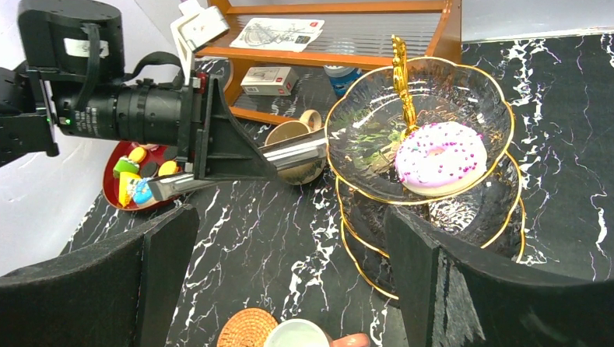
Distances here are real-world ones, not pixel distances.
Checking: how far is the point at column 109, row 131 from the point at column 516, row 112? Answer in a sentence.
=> A string stretched from the point at column 109, row 131 to the point at column 516, row 112 would measure 56.9 centimeters.
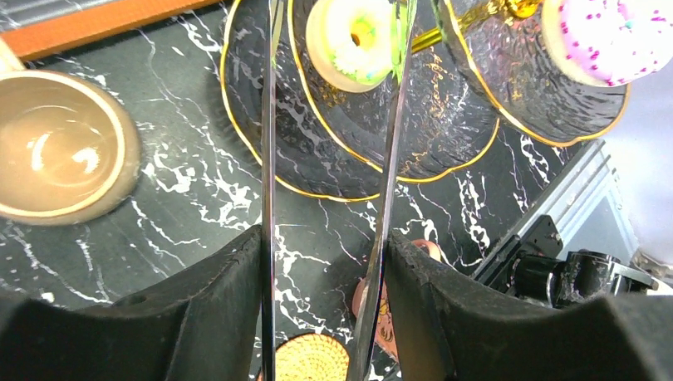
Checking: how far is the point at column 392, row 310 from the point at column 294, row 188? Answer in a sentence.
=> A string stretched from the point at column 392, row 310 to the point at column 294, row 188 would measure 23.9 centimeters.
